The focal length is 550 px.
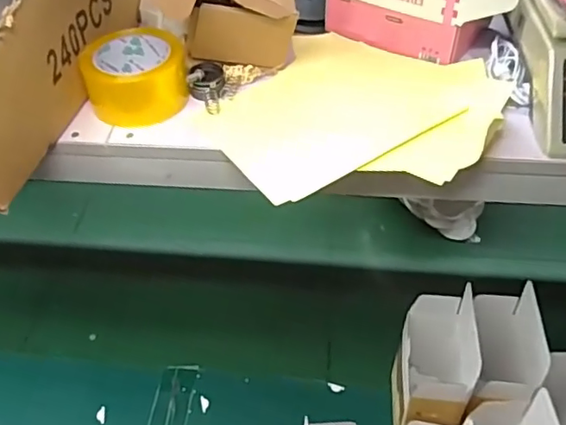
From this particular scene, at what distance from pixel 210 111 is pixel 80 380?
520 millimetres

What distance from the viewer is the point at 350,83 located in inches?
26.76

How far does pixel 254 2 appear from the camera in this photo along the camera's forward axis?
0.52 metres

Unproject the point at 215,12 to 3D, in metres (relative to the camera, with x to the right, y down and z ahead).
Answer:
(-0.067, -0.196, 0.526)

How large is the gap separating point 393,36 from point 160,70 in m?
0.27

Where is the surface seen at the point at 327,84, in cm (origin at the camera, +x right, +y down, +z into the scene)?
(5.4, -15.9, 68.0)

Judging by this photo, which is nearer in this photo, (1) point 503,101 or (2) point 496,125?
(2) point 496,125

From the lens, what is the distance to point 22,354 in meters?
0.87

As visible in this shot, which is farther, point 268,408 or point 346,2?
point 268,408

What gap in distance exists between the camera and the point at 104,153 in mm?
544

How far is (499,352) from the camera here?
755 millimetres

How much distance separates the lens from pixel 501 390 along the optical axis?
2.097 feet

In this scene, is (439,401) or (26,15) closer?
(26,15)

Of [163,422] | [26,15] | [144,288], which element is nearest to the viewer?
[26,15]

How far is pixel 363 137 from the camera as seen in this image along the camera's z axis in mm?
535

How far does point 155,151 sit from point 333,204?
1.830ft

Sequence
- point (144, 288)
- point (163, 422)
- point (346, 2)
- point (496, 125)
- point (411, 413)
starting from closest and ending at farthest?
point (496, 125) < point (346, 2) < point (411, 413) < point (163, 422) < point (144, 288)

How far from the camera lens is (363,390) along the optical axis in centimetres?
84.5

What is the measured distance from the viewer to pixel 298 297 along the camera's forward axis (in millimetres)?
957

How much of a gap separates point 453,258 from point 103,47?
2.524 ft

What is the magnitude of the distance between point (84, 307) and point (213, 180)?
0.53m

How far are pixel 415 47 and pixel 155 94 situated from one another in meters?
0.29

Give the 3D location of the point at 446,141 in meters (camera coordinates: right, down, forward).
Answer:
(0.151, -0.067, 0.524)
